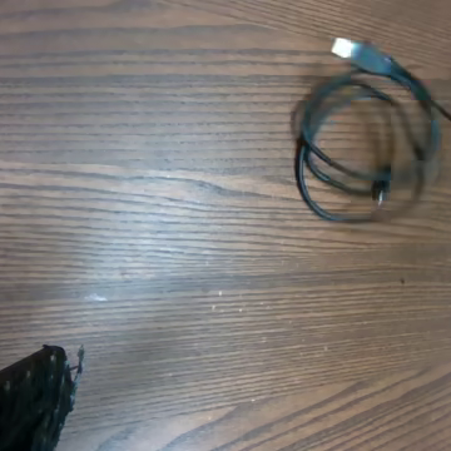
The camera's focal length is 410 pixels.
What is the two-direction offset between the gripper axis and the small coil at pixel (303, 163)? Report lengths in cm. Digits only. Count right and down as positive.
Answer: (2.5, 2.5)
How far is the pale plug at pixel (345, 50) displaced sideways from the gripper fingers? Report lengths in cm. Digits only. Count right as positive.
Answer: 6.3
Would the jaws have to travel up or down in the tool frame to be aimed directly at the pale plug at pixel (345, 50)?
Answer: up
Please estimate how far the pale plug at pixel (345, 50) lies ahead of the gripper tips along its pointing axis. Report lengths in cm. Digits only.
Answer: 31.0
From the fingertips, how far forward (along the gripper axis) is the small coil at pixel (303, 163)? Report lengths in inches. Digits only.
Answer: 9.4
